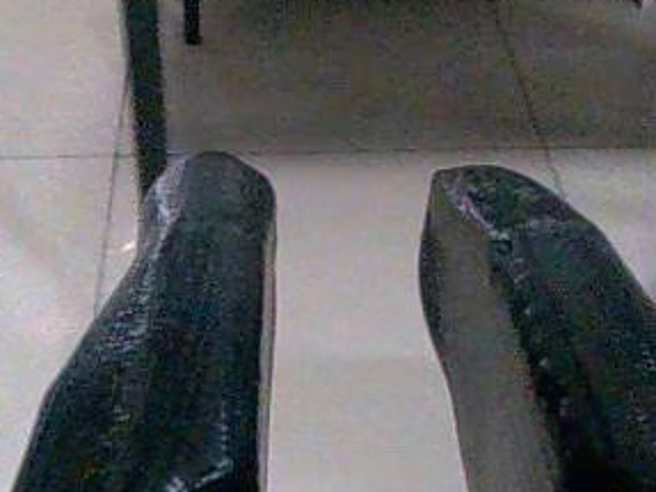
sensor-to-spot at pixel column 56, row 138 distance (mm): 1090
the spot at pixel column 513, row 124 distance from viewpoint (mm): 1123
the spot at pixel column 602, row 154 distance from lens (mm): 1092
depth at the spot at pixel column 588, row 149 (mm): 1097
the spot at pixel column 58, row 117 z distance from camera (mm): 1112
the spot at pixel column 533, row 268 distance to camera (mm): 76
